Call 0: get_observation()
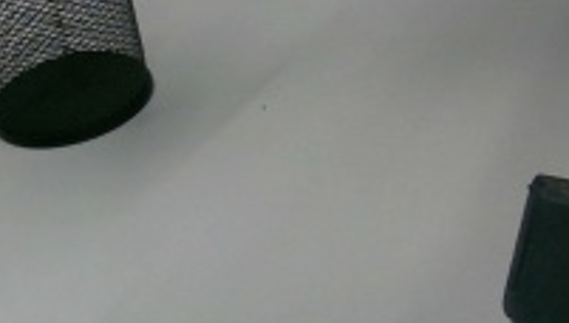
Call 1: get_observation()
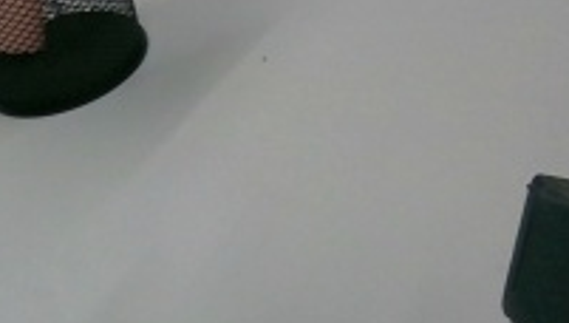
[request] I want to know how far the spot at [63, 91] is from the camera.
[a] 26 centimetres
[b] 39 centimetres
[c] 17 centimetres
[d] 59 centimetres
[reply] a
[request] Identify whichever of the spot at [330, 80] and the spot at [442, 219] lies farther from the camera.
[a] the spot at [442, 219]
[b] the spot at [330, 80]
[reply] b
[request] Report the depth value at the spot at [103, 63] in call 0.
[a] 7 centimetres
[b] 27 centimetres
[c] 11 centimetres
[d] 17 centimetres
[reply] b
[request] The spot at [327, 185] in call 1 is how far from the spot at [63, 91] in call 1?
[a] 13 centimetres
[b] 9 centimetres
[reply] a
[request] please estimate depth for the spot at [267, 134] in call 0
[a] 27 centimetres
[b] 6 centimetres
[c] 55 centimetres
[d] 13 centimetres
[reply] a
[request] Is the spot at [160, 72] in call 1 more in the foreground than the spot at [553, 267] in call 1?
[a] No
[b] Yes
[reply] a
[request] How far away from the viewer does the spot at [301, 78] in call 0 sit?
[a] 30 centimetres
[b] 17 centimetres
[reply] a
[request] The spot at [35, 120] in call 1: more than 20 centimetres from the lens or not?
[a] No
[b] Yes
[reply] b
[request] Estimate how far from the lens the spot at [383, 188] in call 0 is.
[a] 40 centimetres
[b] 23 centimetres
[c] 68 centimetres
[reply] b
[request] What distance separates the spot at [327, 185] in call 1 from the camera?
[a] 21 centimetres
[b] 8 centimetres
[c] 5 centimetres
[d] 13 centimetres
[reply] a
